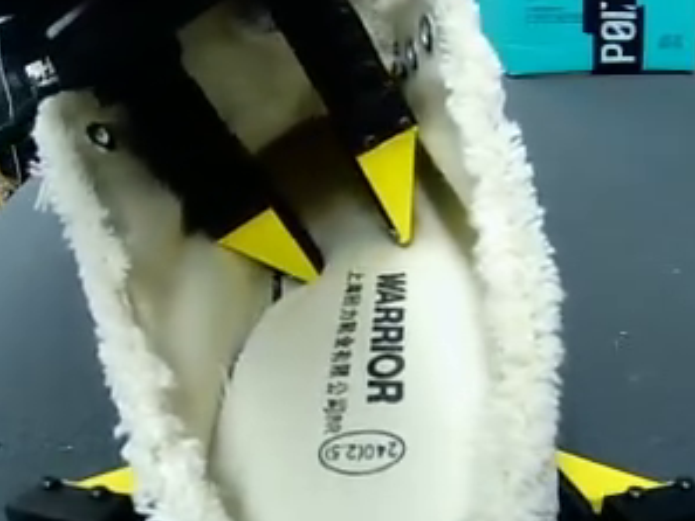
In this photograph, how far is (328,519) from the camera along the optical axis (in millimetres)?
78

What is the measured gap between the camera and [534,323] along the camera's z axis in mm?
78

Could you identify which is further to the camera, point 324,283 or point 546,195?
point 546,195

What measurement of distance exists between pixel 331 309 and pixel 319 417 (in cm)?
3.7

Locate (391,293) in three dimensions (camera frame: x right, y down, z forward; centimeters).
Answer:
(1.2, 0.9, 13.0)

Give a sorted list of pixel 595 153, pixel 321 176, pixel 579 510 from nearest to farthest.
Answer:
pixel 579 510 < pixel 321 176 < pixel 595 153

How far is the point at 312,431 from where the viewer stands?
0.10 m

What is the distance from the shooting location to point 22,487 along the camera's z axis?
11.8 cm

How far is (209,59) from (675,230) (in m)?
0.19

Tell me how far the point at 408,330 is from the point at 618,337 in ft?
0.24

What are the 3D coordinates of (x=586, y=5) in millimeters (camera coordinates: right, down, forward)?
(208, -227, 355)

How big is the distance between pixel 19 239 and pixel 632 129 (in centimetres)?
41.8

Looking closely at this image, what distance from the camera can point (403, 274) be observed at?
0.14 meters

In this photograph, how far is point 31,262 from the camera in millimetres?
249

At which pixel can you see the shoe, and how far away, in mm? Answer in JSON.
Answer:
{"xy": [518, 353], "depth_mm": 76}

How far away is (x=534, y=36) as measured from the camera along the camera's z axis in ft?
1.23

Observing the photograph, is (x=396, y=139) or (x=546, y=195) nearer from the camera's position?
(x=396, y=139)

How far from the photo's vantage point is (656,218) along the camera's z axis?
187mm
